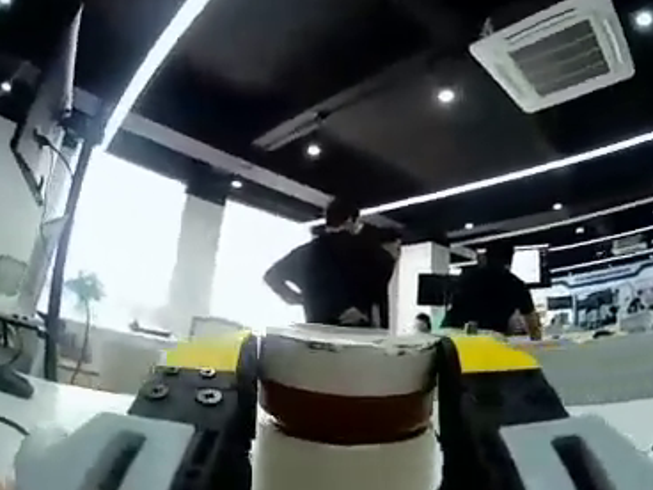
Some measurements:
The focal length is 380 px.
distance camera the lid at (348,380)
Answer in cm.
9.7 centimeters
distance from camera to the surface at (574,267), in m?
5.593 meters
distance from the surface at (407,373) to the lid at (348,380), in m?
0.016 meters
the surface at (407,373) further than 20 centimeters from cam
nope
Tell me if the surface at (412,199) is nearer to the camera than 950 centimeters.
yep
